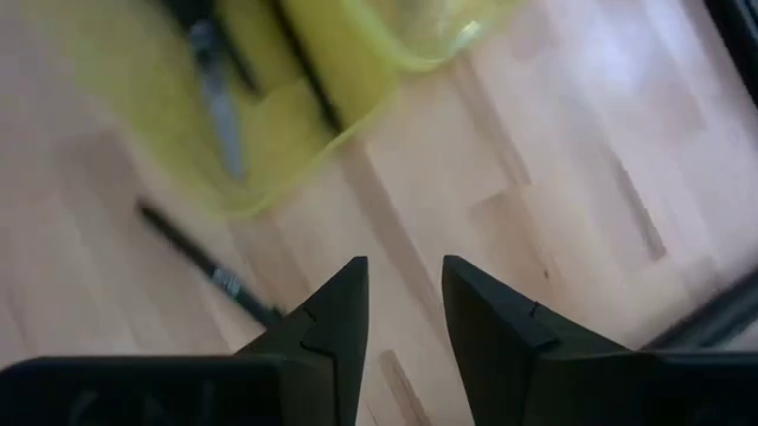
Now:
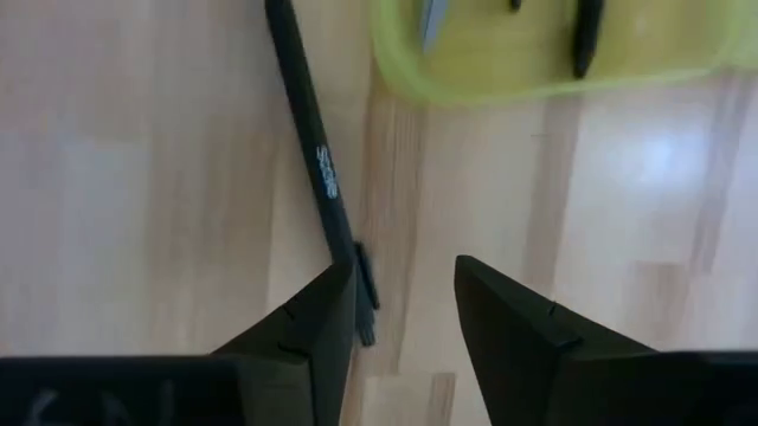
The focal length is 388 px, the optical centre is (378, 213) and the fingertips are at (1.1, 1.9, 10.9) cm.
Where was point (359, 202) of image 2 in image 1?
[261, 288]
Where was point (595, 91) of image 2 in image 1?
[360, 131]
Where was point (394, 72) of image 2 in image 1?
[235, 204]
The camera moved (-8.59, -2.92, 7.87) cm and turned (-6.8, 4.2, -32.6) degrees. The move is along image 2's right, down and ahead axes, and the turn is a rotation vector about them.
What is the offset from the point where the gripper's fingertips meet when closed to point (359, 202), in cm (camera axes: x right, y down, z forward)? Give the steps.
Match in image 1: (261, 288)
Lens distortion: small
Corrected for the turn = (261, 288) rotated by (6.8, -4.2, 32.6) degrees = (221, 161)
Disparity in x = 221 - 359 = -138 px
Pixels from centre = 221 - 378 = -157 px
Depth = (focal length * move right - pixels from centre * move ahead) / disparity = (388 * (-8.59) - (-157) * 7.87) / (-138) = (-3332.92 - (-1235.59)) / (-138) = -2097.33 / (-138) = 15.2 cm
Right of the camera = (x - centre x) * depth / focal length = (359 - 378) * 15.2 / 388 = -0.7 cm
Down from the camera = (y - centre y) * depth / focal length = (202 - 213) * 15.2 / 388 = -0.4 cm
Offset = (right, down, depth) - fingertips = (-0.7, -0.4, 15.2) - (1.1, 1.9, 10.9) = (-1.8, -2.3, 4.3) cm
Between the fingers? no
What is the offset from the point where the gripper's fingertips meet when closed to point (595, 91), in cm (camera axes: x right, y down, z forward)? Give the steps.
Match in image 1: (360, 131)
Lens distortion: small
Corrected for the turn = (360, 131) rotated by (6.8, -4.2, 32.6) degrees = (394, 79)
Disparity in x = 394 - 595 = -201 px
Pixels from centre = 394 - 378 = 16 px
Depth = (focal length * move right - pixels from centre * move ahead) / disparity = (388 * (-8.59) - 16 * 7.87) / (-201) = (-3332.92 - 125.92) / (-201) = -3458.84 / (-201) = 17.2 cm
Right of the camera = (x - centre x) * depth / focal length = (595 - 378) * 17.2 / 388 = 9.6 cm
Down from the camera = (y - centre y) * depth / focal length = (91 - 213) * 17.2 / 388 = -5.4 cm
Offset = (right, down, depth) - fingertips = (9.6, -5.4, 17.2) - (1.1, 1.9, 10.9) = (8.5, -7.3, 6.3) cm
Between the fingers? no
